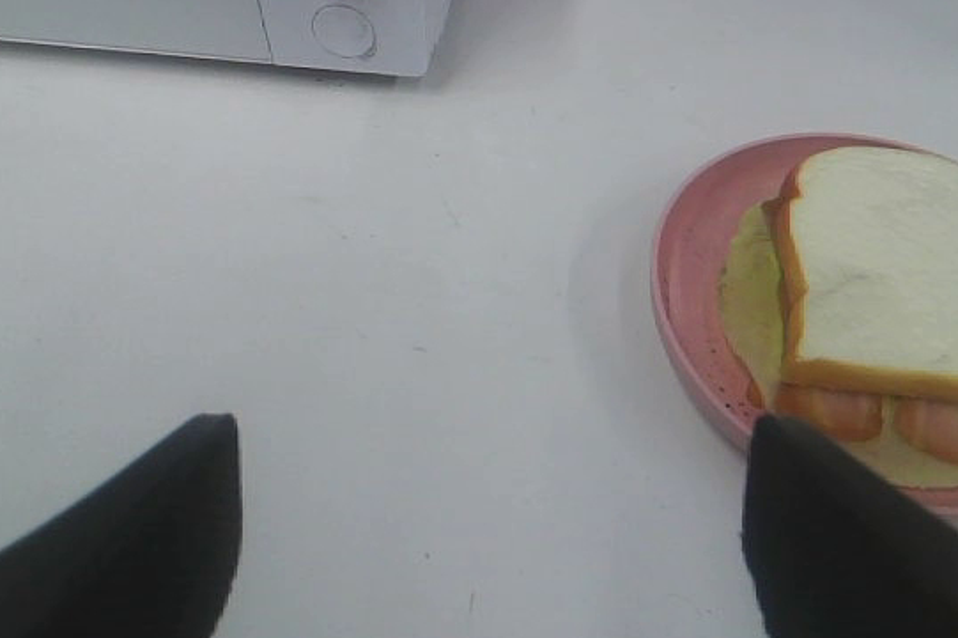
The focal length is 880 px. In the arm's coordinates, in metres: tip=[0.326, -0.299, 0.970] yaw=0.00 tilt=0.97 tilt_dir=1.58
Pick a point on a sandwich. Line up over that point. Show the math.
Sandwich: at (907, 302)
Spot straight below the gripper: below the image
Gap right in the image ≈ 0.179 m
Gap up in the image ≈ 0.153 m
Image right, in the arm's axes = (cos(yaw), sin(yaw)) = (cos(0.00), sin(0.00)) = (1.000, 0.000)
Image up, in the arm's axes = (-sin(yaw), cos(yaw)) = (0.000, 1.000)
Move = gap right × image right + gap up × image up = 0.179 × (1.000, 0.000) + 0.153 × (0.000, 1.000) = (0.179, 0.153) m
New position = tip + move = (0.326, -0.299) + (0.179, 0.153) = (0.505, -0.146) m
Length of the move = √(0.179² + 0.153²) = 0.235 m
Lined up already (within 0.02 m)? 0.235 ≥ 0.02, so no
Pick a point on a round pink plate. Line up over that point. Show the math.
Round pink plate: at (686, 302)
Spot straight below the gripper: below the image
Gap right in the image ≈ 0.096 m
Gap up in the image ≈ 0.177 m
Image right, in the arm's axes = (cos(yaw), sin(yaw)) = (cos(0.00), sin(0.00)) = (1.000, 0.000)
Image up, in the arm's axes = (-sin(yaw), cos(yaw)) = (0.000, 1.000)
Move = gap right × image right + gap up × image up = 0.096 × (1.000, 0.000) + 0.177 × (0.000, 1.000) = (0.096, 0.177) m
New position = tip + move = (0.326, -0.299) + (0.096, 0.177) = (0.422, -0.122) m
Length of the move = √(0.096² + 0.177²) = 0.201 m
Lined up already (within 0.02 m)? 0.201 ≥ 0.02, so no
